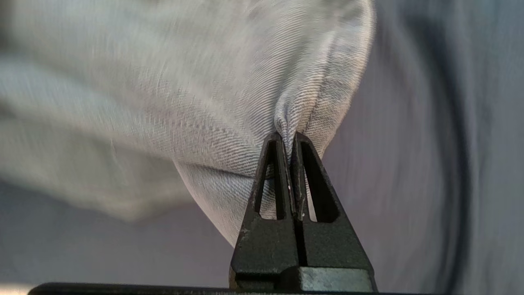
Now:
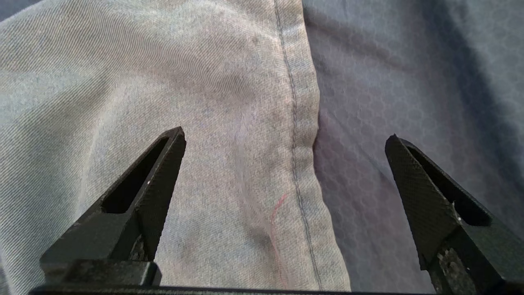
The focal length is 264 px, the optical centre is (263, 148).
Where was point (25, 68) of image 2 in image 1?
out of view
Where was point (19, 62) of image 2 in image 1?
out of view
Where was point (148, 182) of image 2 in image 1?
on the gripper
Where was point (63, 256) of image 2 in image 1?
on the gripper
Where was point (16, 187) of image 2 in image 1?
out of view
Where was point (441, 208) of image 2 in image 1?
on the gripper
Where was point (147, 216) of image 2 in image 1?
on the gripper
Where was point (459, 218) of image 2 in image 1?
on the gripper
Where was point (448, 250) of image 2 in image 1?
on the gripper
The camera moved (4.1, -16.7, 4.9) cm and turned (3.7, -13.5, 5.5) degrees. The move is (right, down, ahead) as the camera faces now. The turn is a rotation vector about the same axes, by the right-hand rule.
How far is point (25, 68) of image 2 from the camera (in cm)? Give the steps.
In image 1: out of view, so can't triangulate
Depth ≈ 19.6 cm
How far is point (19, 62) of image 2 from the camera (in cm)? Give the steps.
In image 1: out of view, so can't triangulate
Depth ≈ 19.5 cm
